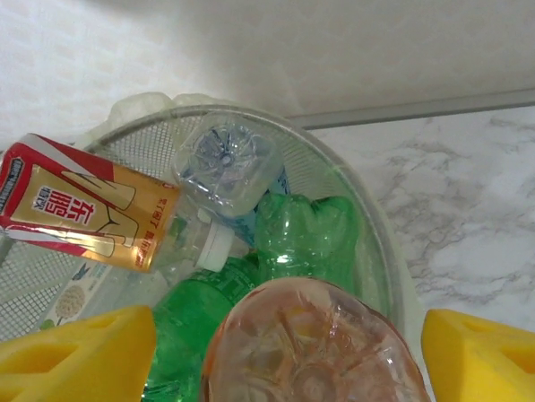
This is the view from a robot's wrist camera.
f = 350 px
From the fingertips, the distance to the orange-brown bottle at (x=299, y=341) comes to 10 millimeters.
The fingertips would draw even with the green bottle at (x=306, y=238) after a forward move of 94 millimeters.
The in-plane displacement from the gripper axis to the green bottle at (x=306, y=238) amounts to 9 millimeters to the right and 32 millimeters down.
